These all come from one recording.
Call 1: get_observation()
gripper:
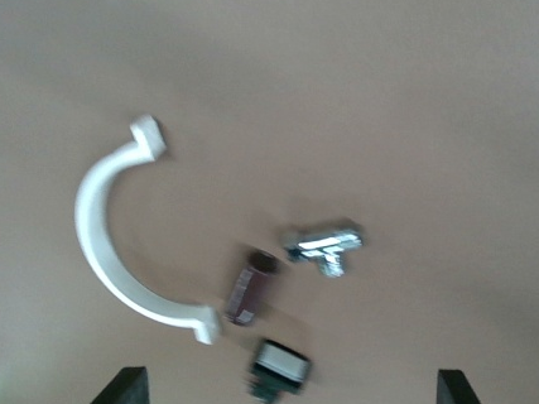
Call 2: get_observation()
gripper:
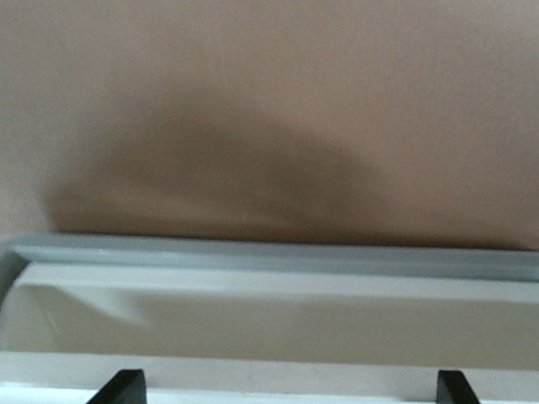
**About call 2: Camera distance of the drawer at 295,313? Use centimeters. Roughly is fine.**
21 cm or so.

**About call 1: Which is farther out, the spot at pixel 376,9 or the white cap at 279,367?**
The white cap at 279,367 sits farther back.

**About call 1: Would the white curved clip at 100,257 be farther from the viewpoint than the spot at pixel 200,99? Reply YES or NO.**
YES.

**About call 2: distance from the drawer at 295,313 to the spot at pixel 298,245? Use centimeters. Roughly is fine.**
Roughly 3 cm in a straight line.

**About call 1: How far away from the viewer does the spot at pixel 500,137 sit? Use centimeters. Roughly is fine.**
Roughly 33 cm from the viewpoint.

